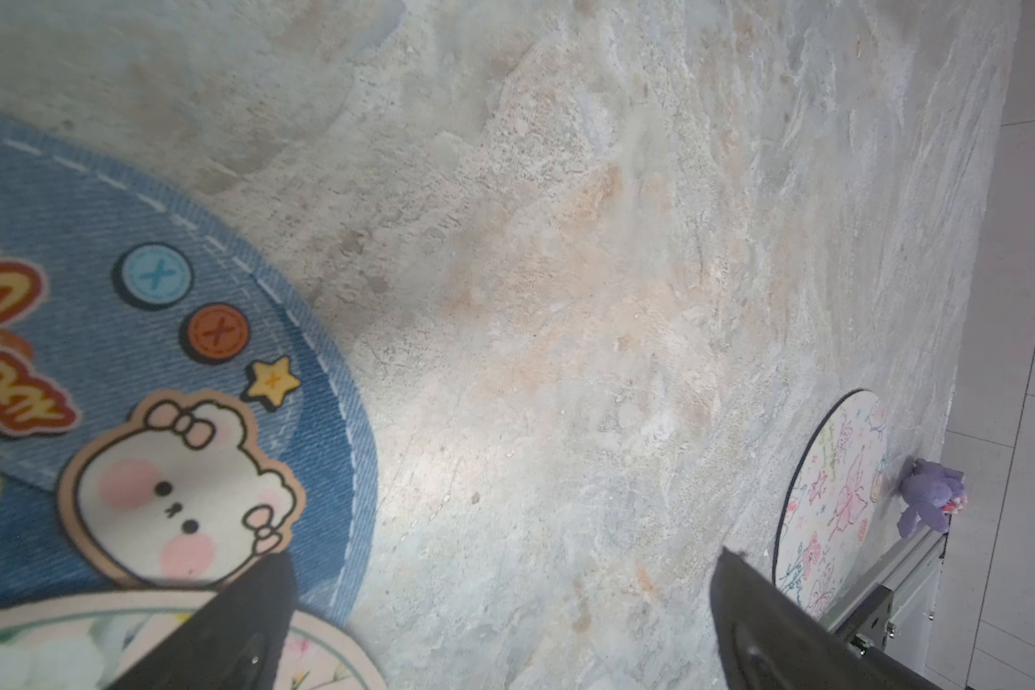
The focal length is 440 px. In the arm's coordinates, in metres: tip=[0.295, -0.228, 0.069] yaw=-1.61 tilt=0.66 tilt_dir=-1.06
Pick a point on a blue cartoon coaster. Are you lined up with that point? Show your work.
Blue cartoon coaster: at (94, 326)
Going straight down, the gripper lands at: (411, 453)
Offset right in the image ≈ -0.071 m
Offset up in the image ≈ 0.046 m
Image right, in the arm's axes = (cos(yaw), sin(yaw)) = (cos(-1.61), sin(-1.61)) = (-0.039, -0.999)
Image up, in the arm's axes = (-sin(yaw), cos(yaw)) = (0.999, -0.039)
Move = offset right × image right + offset up × image up = -0.071 × (-0.039, -0.999) + 0.046 × (0.999, -0.039) = (0.049, 0.069) m
Goal = tip + move = (0.295, -0.228) + (0.049, 0.069) = (0.344, -0.159) m
Length of the move = √(0.049² + 0.069²) = 0.085 m
Lined up (within 0.02 m)? 0.085 ≥ 0.02, so no
